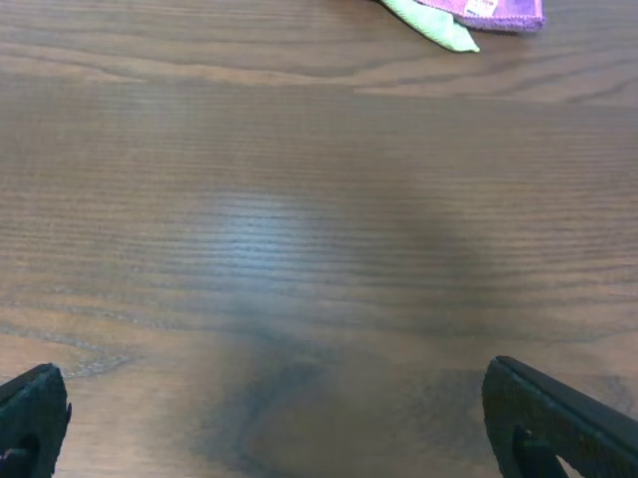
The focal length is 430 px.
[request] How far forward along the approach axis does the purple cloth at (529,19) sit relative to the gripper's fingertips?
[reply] 10.9 inches
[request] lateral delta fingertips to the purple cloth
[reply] right 7.5 inches
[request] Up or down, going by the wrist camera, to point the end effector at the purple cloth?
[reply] up
